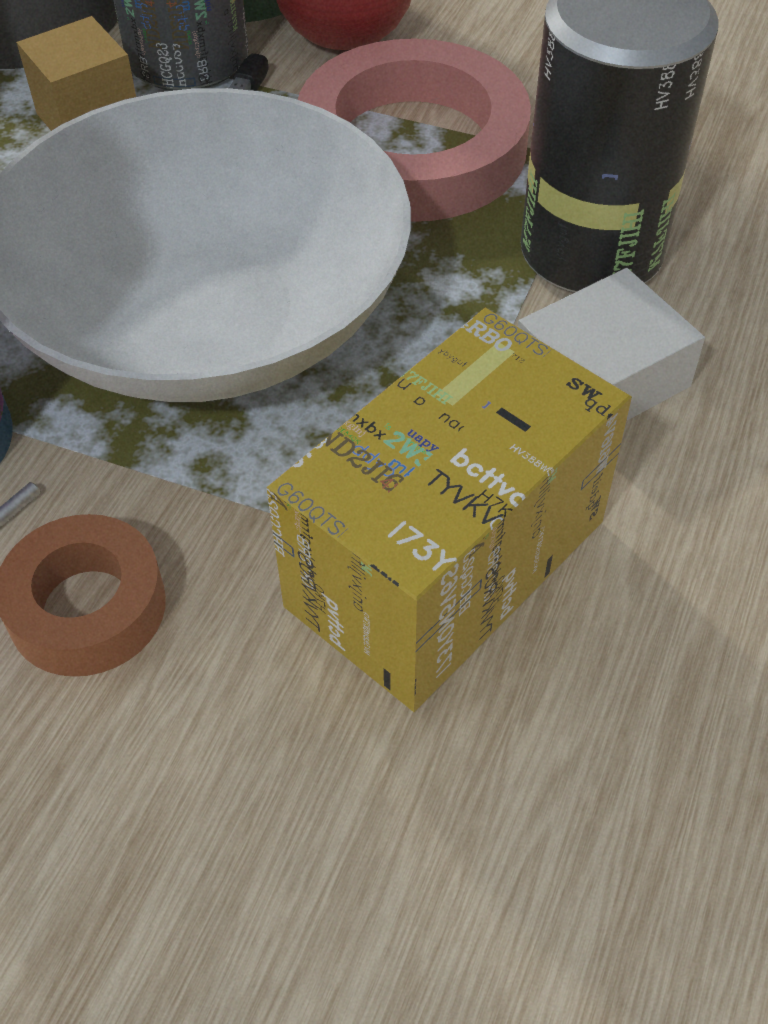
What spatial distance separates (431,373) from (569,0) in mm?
166

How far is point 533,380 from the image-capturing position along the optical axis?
16.16 inches

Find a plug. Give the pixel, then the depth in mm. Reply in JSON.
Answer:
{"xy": [250, 73], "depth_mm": 623}

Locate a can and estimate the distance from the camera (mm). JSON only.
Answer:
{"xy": [612, 134], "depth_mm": 467}

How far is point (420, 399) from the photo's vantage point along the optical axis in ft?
1.332

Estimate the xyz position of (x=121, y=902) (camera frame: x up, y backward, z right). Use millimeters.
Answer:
(-123, -380, -83)

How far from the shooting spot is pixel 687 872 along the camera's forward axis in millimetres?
384

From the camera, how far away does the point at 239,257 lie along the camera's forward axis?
0.551 metres

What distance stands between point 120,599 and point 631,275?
9.82 inches

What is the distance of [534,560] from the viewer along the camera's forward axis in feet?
1.397

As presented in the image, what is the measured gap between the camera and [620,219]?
0.500 metres

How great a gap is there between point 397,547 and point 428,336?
7.06 inches

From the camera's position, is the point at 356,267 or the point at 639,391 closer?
the point at 639,391

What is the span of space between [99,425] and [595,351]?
8.06 inches

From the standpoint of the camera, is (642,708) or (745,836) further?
(642,708)

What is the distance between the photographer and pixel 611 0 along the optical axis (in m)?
0.462

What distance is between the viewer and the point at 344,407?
1.645 feet

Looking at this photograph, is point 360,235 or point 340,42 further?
point 340,42

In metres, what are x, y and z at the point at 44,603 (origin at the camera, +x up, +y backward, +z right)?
(-0.034, -0.445, -0.126)
